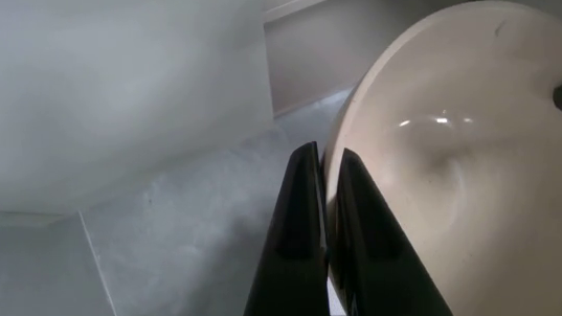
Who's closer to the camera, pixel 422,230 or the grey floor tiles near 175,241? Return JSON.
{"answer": "pixel 422,230"}
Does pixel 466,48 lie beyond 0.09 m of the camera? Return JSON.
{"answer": true}
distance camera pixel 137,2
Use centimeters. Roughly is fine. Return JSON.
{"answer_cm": 23}
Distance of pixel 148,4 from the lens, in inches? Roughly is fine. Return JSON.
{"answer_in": 9}
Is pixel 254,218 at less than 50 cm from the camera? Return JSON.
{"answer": false}
